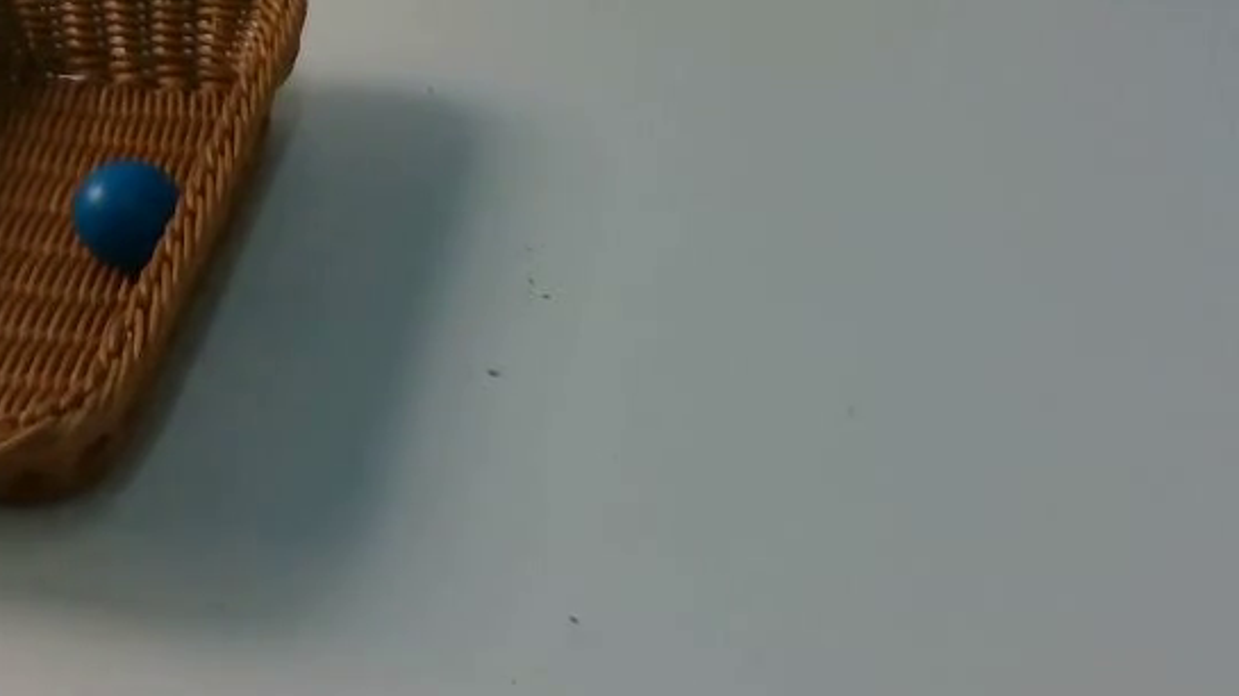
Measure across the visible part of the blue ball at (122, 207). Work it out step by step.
Actual size ≈ 4.2 cm
Edges: (98, 258), (144, 161)
Size in the image = √((144 - 98)² + (258 - 161)²) = 107 px
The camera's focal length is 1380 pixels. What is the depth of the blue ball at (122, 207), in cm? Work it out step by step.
Distance from the camera = focal length · actual size / size in the image = 1380 · 4.2 / 107 = 54.2 cm
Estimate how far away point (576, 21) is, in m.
0.702
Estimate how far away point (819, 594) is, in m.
0.467
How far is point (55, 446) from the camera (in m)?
0.458
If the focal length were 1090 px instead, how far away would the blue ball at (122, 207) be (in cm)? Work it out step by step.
Distance from the camera = focal length · actual size / size in the image = 1090 · 4.2 / 107 = 42.8 cm
